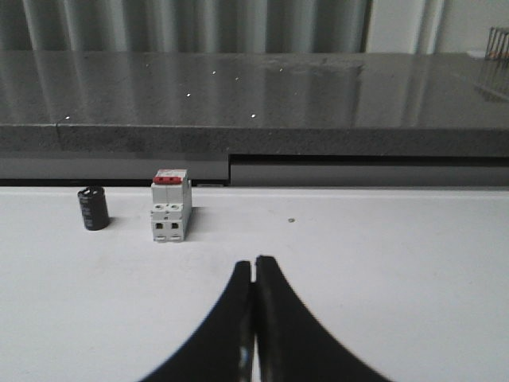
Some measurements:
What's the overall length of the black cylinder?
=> 0.05 metres
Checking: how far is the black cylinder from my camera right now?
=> 0.47 metres
